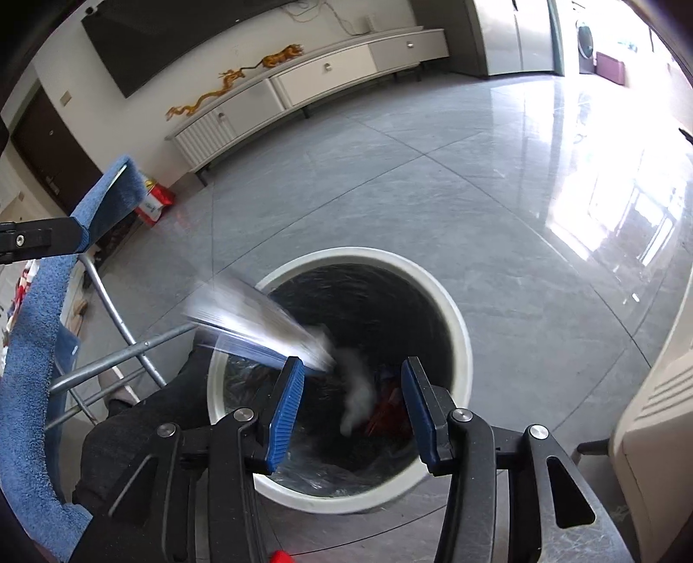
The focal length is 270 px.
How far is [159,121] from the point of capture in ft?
3.394

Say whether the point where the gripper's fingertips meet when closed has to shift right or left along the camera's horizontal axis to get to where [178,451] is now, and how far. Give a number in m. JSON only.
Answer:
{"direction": "left", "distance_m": 0.052}

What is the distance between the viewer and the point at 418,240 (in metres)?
0.581

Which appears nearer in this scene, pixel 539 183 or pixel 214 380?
pixel 214 380

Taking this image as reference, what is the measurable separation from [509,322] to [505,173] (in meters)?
0.475

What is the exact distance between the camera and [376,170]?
78.5 cm

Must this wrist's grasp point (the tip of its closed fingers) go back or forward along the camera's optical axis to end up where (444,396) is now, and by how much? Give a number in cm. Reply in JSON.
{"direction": "back", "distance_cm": 4.4}

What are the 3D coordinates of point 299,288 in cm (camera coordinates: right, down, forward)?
(-5.8, -0.7, 29.2)

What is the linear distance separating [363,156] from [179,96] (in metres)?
1.249

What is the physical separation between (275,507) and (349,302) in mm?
401

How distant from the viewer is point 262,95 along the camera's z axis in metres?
1.059

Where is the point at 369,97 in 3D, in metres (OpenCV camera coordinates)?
(0.103, -1.174, 1.270)

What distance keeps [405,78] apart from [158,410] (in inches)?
81.80

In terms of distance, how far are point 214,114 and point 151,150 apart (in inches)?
22.27

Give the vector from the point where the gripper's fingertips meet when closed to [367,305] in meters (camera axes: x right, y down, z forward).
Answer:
(0.016, -0.024, 0.183)

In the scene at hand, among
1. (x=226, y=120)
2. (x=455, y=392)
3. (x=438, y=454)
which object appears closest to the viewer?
(x=438, y=454)

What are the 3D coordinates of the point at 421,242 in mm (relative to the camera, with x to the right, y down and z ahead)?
(153, -117, 574)

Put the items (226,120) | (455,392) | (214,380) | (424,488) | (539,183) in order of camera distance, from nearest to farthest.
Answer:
1. (455,392)
2. (214,380)
3. (424,488)
4. (539,183)
5. (226,120)

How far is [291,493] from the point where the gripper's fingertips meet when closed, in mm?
127

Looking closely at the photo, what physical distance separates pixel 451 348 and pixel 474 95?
4.731 feet

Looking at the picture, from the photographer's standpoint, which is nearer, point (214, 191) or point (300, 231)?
point (300, 231)

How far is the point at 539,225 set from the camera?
49.7 centimetres

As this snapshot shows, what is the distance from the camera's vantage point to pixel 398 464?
0.172 metres

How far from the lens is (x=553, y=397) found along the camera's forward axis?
0.321 m

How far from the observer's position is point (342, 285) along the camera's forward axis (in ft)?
0.963

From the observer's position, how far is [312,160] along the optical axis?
0.975 m

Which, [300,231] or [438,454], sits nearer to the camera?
[438,454]
